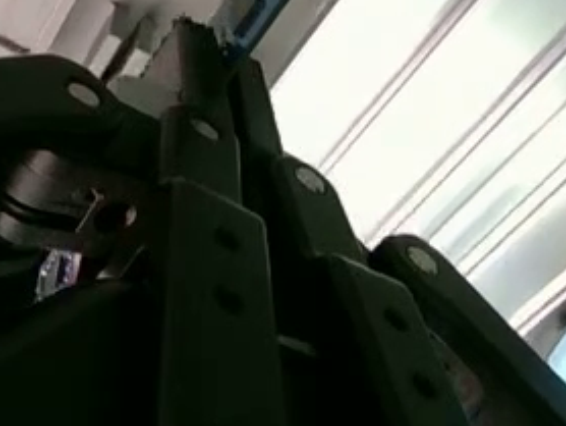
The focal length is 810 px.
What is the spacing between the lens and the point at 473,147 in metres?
0.316

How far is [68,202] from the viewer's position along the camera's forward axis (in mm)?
111

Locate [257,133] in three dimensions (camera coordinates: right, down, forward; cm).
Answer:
(-0.5, -1.4, 14.4)

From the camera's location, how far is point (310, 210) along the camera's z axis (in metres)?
0.127

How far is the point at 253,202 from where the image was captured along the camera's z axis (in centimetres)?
13.0

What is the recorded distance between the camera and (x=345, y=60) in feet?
0.946

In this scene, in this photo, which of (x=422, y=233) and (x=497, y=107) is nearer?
(x=497, y=107)

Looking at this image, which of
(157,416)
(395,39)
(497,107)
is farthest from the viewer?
(497,107)

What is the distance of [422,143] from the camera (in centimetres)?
31.2

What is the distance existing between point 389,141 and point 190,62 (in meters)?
0.172

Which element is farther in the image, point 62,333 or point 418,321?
point 418,321

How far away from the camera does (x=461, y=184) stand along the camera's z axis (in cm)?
32.5

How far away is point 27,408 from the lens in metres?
0.070

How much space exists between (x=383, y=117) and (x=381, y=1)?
4.6 cm

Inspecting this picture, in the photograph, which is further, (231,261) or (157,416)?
(231,261)

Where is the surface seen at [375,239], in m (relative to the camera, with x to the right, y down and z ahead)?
(0.036, 0.010, 0.338)

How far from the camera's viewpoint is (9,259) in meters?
0.107

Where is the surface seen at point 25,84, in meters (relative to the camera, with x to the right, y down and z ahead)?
(-0.035, -0.018, 0.107)

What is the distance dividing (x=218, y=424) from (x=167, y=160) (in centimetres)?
4.9

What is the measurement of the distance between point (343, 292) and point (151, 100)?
0.053m

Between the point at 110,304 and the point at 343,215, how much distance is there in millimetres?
54

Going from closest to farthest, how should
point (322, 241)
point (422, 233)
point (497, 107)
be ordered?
1. point (322, 241)
2. point (497, 107)
3. point (422, 233)
